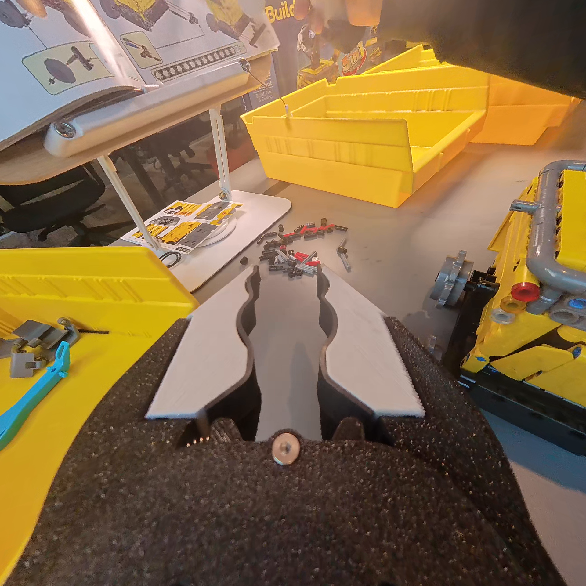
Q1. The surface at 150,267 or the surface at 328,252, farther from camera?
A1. surface at 328,252

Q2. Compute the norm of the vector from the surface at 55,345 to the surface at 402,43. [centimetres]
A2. 98.0

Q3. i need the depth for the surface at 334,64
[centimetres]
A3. 49.3

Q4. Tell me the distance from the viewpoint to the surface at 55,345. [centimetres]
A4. 26.4

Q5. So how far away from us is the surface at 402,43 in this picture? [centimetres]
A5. 65.1

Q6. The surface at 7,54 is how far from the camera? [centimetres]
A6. 15.7

